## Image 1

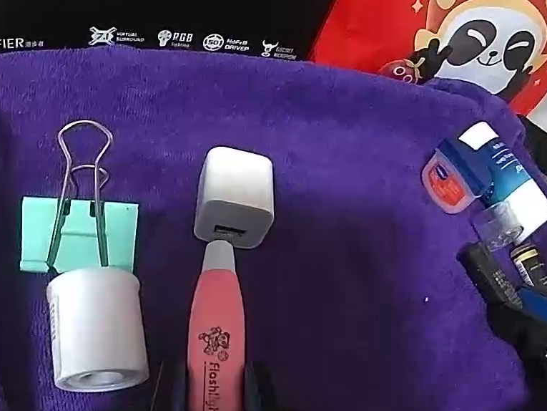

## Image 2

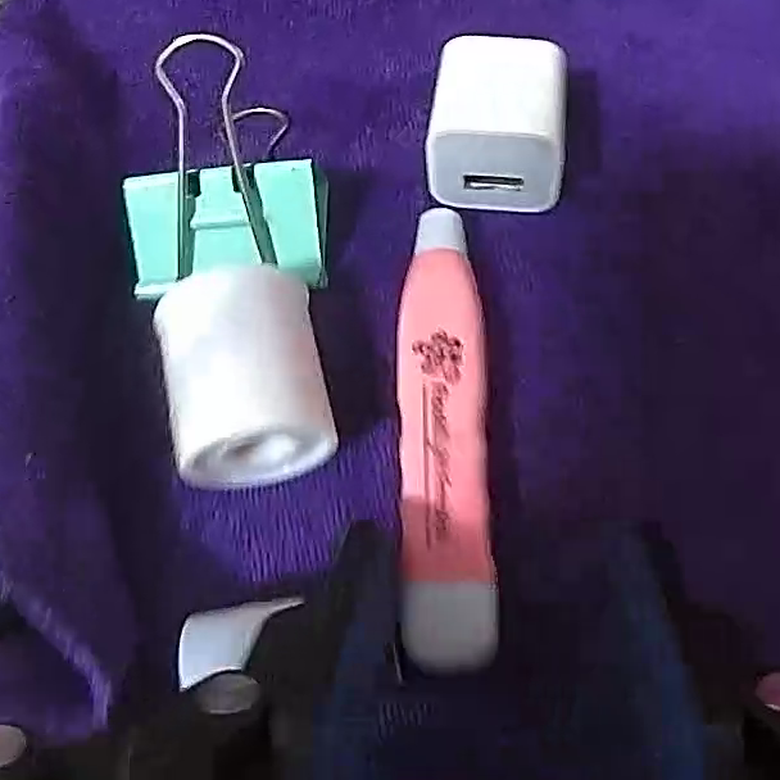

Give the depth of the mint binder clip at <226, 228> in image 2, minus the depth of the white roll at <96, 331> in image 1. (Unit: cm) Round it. 3 cm
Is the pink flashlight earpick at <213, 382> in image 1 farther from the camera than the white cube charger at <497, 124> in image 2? no
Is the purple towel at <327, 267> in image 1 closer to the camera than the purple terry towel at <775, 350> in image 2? no
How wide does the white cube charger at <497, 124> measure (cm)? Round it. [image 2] roughly 3 cm
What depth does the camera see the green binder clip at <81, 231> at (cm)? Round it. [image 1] roughly 15 cm
